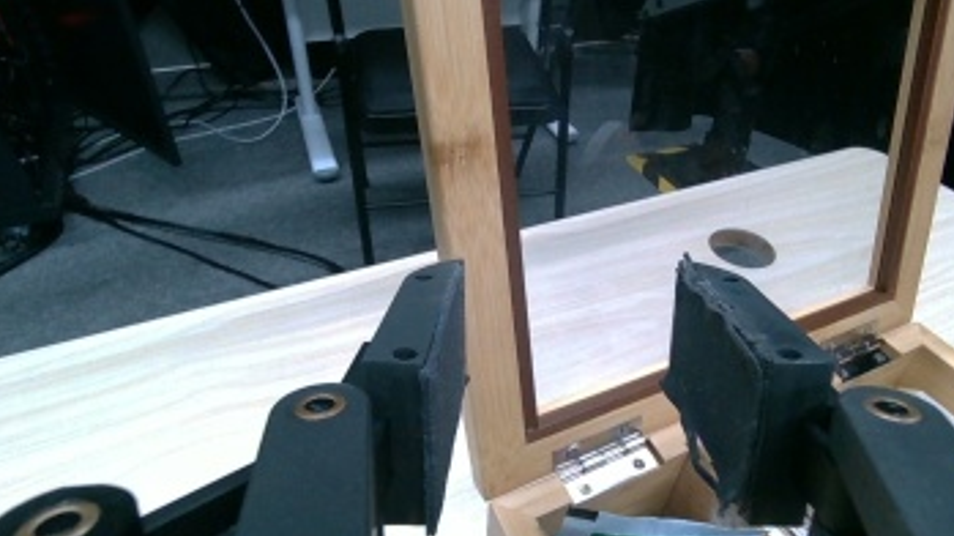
> Looking at the hinge @ (x=608, y=458), how wide is it?
roughly 1.8 centimeters
> What's the depth to the box @ (x=523, y=425)?
roughly 20.3 centimeters
